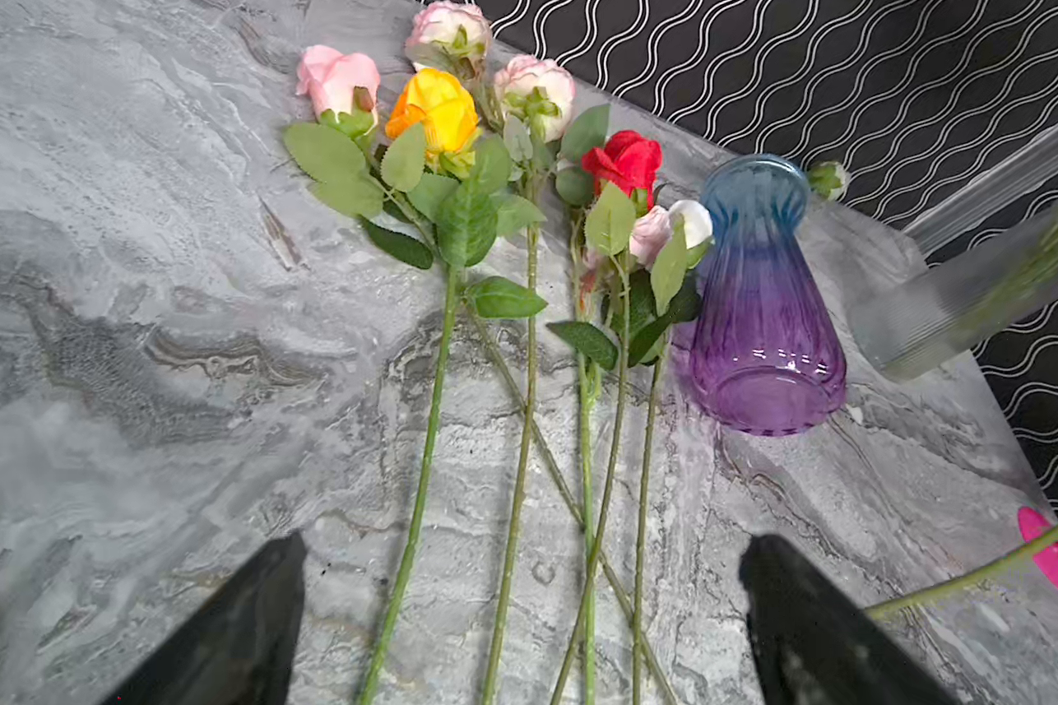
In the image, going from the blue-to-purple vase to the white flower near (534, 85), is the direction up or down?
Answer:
Up
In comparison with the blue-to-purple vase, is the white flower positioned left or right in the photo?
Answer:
Left
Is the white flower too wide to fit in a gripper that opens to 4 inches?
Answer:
No
